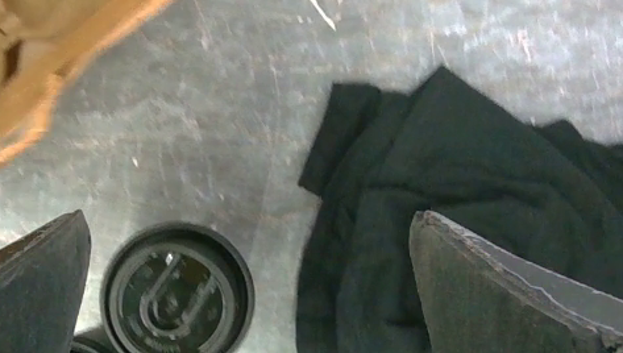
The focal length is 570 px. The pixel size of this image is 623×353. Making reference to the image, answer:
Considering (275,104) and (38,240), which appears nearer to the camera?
(38,240)

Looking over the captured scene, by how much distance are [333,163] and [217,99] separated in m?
0.103

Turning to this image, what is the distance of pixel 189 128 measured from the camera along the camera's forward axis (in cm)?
43.7

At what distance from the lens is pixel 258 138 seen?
44.0 centimetres

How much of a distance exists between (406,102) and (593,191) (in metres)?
0.134

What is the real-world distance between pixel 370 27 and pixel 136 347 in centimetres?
29.0

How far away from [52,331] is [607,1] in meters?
0.475

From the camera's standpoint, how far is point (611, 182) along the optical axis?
1.332ft

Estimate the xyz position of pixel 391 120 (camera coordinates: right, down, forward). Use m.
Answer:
(0.057, -0.041, 0.419)

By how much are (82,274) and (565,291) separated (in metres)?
0.107

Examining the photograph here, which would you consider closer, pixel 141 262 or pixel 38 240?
pixel 38 240

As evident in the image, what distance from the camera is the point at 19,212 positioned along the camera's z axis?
0.427 metres

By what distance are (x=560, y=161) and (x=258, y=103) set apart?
0.705ft

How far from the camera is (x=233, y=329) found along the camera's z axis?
320mm

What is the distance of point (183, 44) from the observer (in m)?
0.440

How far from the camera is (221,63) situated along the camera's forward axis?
44.1 cm

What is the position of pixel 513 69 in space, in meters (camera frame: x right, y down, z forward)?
(0.154, -0.083, 0.452)

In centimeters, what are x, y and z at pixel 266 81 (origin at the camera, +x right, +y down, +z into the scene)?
(-3.6, -7.5, 44.2)

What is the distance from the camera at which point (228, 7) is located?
0.443 meters

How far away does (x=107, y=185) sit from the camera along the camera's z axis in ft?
1.417

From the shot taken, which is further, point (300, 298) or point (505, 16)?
point (505, 16)

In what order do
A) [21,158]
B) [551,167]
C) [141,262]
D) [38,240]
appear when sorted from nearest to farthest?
[38,240] → [141,262] → [551,167] → [21,158]

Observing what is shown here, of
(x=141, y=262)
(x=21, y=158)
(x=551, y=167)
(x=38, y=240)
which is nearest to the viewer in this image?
(x=38, y=240)
